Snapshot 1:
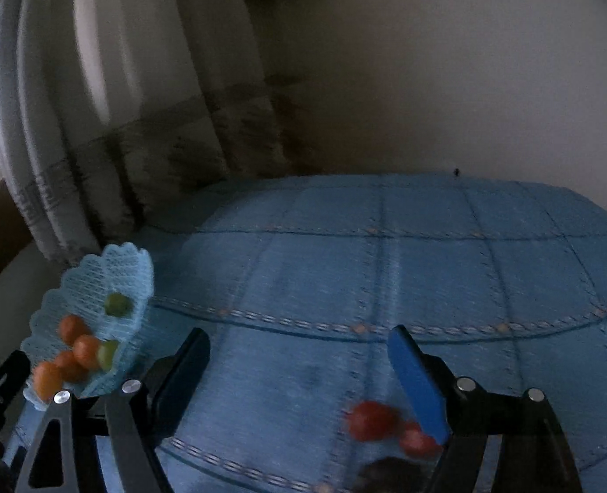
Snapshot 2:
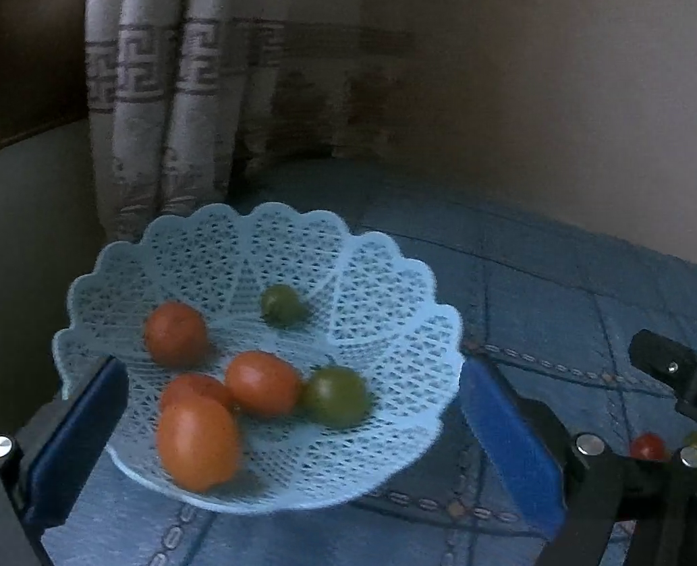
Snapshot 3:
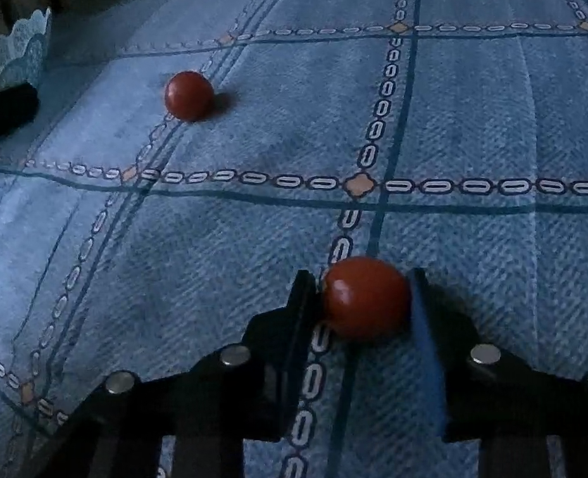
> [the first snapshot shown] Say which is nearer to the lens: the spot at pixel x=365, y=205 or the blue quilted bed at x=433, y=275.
The blue quilted bed at x=433, y=275.
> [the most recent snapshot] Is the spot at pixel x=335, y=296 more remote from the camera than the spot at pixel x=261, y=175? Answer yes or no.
No.
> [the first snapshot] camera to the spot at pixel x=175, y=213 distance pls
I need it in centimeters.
42.4 cm.
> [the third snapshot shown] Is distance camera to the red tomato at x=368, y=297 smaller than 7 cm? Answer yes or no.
No.
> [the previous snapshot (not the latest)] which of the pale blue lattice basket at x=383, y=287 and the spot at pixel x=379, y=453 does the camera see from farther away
The pale blue lattice basket at x=383, y=287.
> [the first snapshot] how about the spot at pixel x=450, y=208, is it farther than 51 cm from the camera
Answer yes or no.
No.
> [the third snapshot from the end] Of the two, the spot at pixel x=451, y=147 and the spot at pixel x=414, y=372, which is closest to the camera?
The spot at pixel x=414, y=372.
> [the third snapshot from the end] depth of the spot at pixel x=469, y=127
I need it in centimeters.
82.7 cm.
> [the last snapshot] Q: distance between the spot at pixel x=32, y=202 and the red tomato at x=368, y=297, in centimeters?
21.4 cm.
